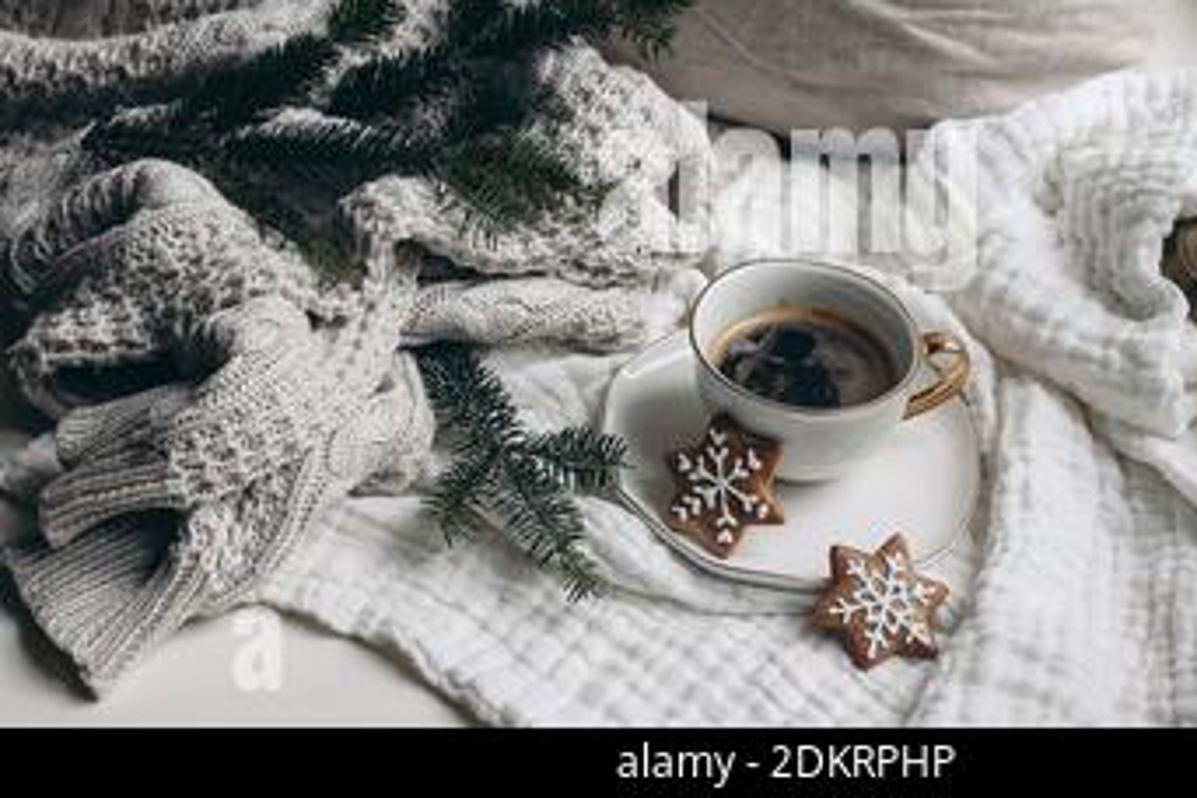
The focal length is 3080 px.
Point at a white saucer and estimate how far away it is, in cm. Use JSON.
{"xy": [813, 512], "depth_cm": 122.9}
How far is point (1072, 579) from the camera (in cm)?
121.6
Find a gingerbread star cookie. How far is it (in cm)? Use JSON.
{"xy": [722, 488], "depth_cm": 120.7}
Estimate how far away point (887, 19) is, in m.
1.36
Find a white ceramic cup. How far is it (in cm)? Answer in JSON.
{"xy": [834, 425], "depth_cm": 119.9}
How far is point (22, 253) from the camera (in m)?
1.28
